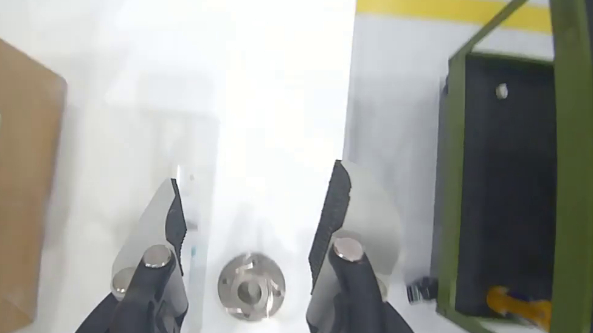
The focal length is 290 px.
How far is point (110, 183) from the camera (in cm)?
26.7
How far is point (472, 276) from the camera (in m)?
0.679
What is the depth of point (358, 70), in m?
0.858
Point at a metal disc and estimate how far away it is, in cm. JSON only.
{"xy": [251, 293], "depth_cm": 24.3}
